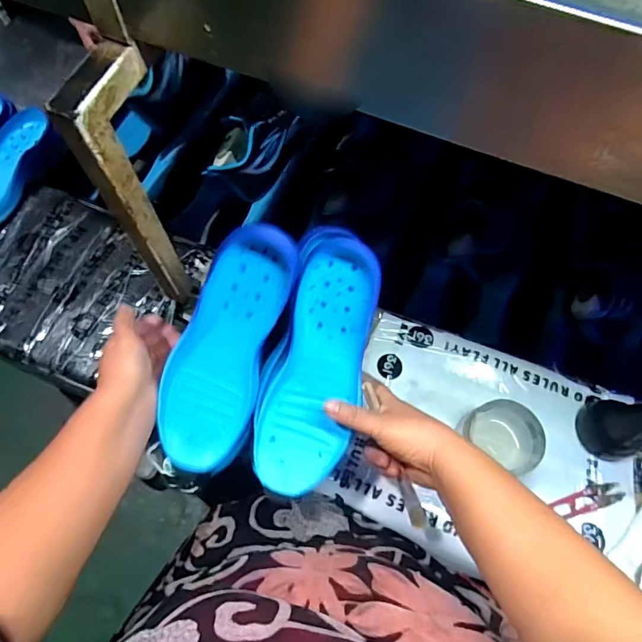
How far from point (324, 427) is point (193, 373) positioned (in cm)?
14.0

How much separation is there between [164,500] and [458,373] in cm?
91.8

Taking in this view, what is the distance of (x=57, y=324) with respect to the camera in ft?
1.931

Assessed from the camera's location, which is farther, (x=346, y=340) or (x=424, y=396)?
(x=424, y=396)

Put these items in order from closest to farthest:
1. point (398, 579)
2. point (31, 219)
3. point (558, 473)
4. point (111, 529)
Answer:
point (398, 579)
point (558, 473)
point (31, 219)
point (111, 529)

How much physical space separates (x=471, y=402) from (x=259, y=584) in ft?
1.102

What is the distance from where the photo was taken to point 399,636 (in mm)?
315

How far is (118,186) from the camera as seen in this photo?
36.4 centimetres

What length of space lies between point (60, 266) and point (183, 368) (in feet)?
0.990

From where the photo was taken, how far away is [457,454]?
1.245ft

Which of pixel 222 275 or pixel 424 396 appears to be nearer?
pixel 222 275

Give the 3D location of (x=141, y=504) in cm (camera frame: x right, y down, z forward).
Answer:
(-45.5, 46.4, 116.4)

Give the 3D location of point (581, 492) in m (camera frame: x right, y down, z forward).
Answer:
(0.303, 0.200, 0.535)

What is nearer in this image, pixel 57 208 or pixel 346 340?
pixel 346 340

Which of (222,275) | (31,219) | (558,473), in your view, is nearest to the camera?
(222,275)

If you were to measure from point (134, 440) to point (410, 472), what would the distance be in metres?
0.258

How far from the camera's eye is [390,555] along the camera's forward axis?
450 mm

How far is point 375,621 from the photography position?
32.1 centimetres

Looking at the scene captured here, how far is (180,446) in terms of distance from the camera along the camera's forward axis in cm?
45.4

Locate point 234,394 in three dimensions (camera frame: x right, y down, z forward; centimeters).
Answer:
(-8.7, 7.3, 45.8)

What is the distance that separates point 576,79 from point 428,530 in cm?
51.9

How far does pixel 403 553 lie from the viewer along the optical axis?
45.2 centimetres

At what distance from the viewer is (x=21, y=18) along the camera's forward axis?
2.740 feet
